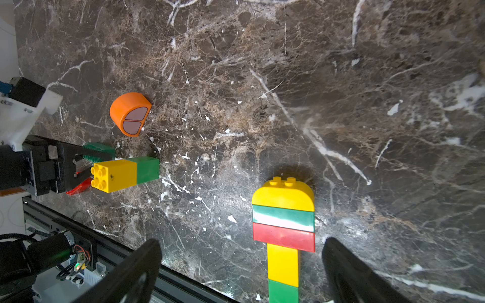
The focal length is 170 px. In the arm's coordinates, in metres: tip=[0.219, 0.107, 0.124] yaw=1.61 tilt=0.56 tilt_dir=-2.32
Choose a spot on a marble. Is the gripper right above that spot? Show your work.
Marble: pixel (334, 94)
Where the gripper would land: (277, 197)
Error right in the picture ≈ 0.050 m
Error up in the picture ≈ 0.099 m
Picture right, in the arm's axes = (cos(yaw), sin(yaw)) = (cos(1.61), sin(1.61)) = (-0.039, 0.999)
Picture up, in the arm's axes = (-sin(yaw), cos(yaw)) = (-0.999, -0.039)
Move = error right · picture right + error up · picture up = 0.050 · (-0.039, 0.999) + 0.099 · (-0.999, -0.039) = (-0.101, 0.046) m
New position = tip + move = (0.219, 0.107) + (-0.101, 0.046) = (0.118, 0.153) m
Length of the move = √((-0.101)² + 0.046²) = 0.111 m
Lined up (within 0.02 m)? 0.111 ≥ 0.02, so no
